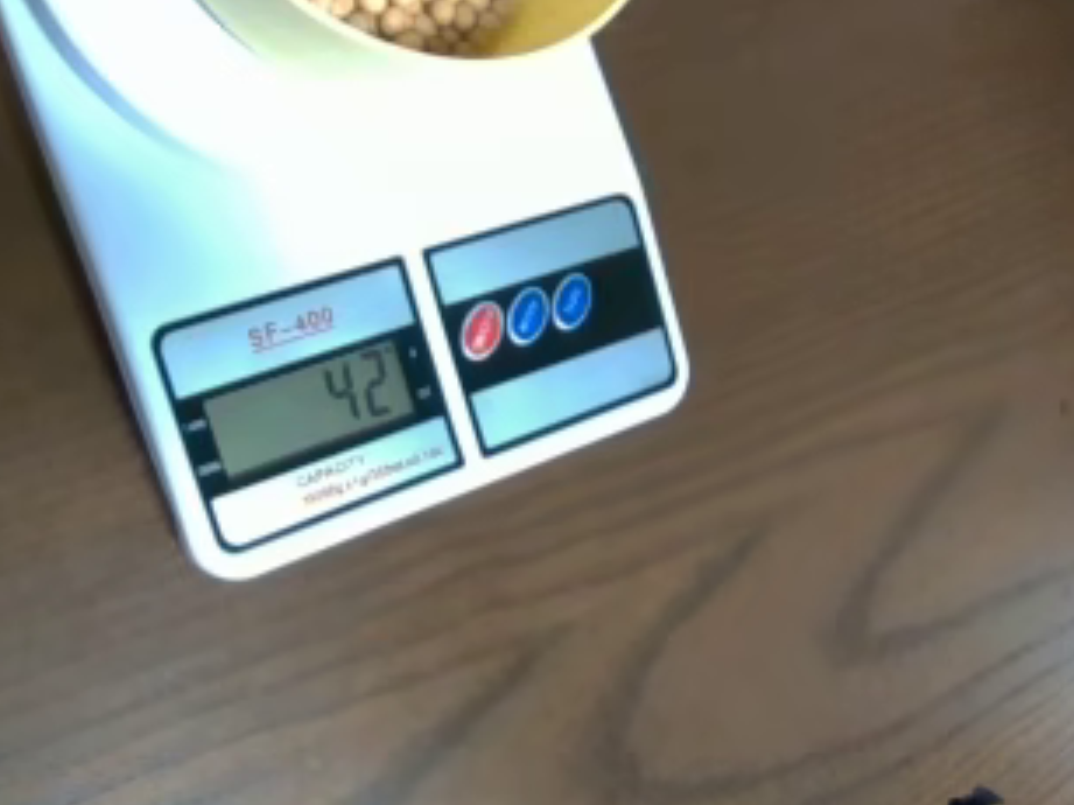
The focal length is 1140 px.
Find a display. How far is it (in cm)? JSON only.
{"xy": [337, 397], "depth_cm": 27.9}
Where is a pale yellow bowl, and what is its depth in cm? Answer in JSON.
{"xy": [306, 36], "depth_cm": 22.4}
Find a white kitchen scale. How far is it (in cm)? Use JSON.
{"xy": [369, 246], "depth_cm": 28.2}
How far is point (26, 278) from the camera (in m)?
0.271
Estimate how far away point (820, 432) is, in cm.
36.0
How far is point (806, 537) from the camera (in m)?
0.354
